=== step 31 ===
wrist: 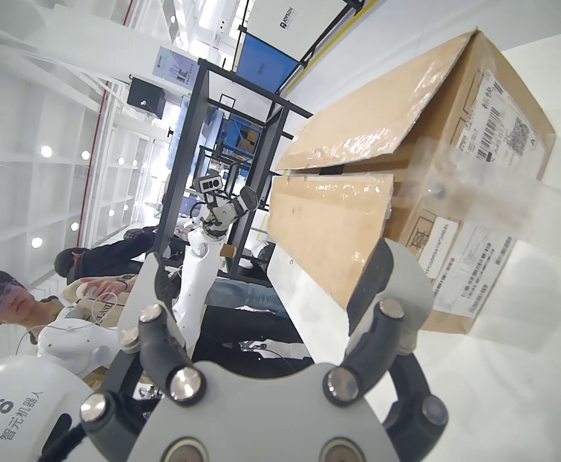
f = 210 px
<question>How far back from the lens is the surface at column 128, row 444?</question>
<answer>Approx. 2.1 inches.</answer>
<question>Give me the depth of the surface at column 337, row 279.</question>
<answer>Approx. 7.8 inches.</answer>
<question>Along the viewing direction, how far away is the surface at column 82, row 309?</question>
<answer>Approx. 29.4 inches.</answer>
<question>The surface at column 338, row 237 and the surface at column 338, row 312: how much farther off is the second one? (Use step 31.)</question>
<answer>Approx. 8.8 inches.</answer>
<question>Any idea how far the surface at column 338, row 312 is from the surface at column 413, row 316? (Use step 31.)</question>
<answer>Approx. 15.1 inches.</answer>
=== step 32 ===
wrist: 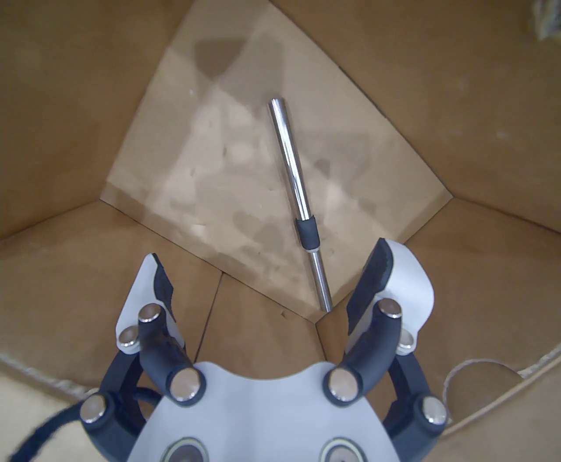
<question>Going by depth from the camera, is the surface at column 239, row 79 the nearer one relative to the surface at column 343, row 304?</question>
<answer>Yes.</answer>
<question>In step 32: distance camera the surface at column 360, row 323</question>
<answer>Approx. 3.2 inches.</answer>
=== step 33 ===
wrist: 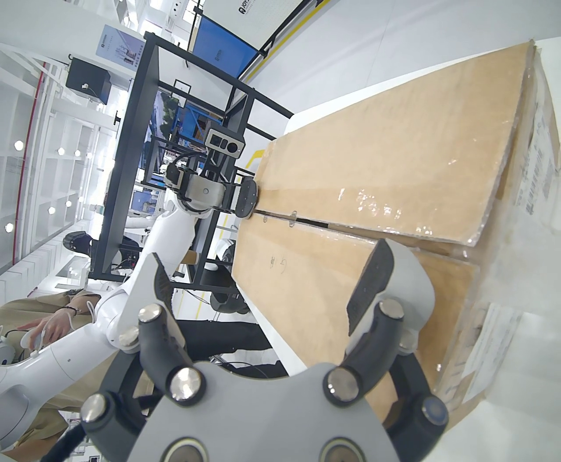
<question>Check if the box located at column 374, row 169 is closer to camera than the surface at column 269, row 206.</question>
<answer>Yes.</answer>
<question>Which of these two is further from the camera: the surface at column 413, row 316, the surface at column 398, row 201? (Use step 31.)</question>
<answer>The surface at column 398, row 201.</answer>
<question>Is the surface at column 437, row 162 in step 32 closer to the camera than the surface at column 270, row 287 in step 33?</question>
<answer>Yes.</answer>
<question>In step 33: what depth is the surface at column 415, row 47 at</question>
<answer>Approx. 39.6 inches.</answer>
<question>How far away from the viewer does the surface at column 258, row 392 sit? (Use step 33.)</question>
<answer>Approx. 2.1 inches.</answer>
